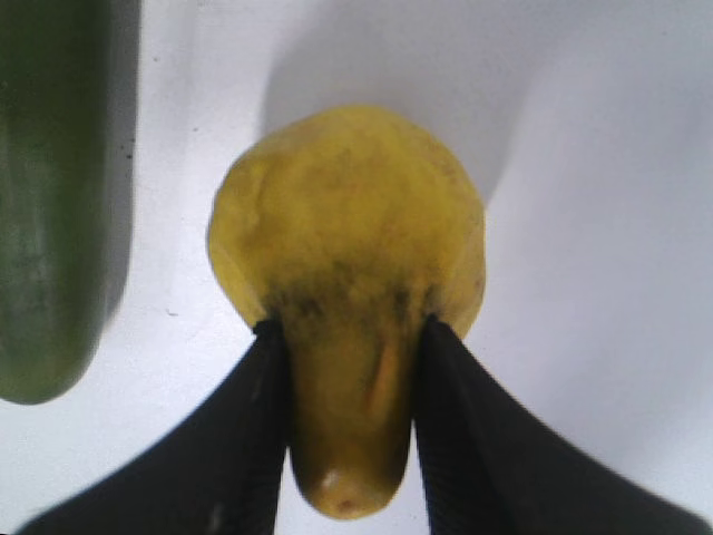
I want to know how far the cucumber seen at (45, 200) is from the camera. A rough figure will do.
about 13 cm

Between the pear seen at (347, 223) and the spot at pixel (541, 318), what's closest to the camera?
the pear seen at (347, 223)

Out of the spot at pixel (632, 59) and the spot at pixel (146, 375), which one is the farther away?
the spot at pixel (146, 375)

